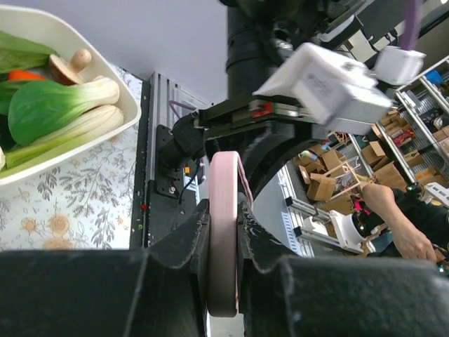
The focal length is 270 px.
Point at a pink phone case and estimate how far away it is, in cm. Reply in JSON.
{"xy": [226, 168], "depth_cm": 12.4}
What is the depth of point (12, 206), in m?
0.383
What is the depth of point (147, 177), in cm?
58.3
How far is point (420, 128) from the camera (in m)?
3.427
